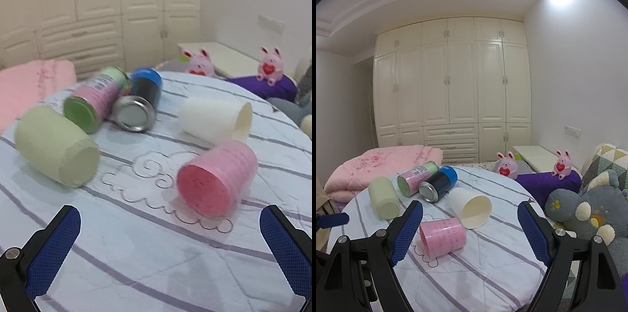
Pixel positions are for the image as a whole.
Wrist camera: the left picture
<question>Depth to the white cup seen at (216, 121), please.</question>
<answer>The white cup seen at (216, 121) sits about 25.4 cm away.</answer>
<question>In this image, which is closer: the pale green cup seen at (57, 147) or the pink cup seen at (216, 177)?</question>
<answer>The pink cup, by the look of it.</answer>
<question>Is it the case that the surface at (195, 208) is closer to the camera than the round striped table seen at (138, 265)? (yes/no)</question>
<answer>No.</answer>
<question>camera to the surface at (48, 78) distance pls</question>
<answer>106.7 cm.</answer>
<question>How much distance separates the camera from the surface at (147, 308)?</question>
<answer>14.6 cm from the camera.</answer>
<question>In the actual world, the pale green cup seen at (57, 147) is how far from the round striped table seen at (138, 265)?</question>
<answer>~14.5 cm</answer>
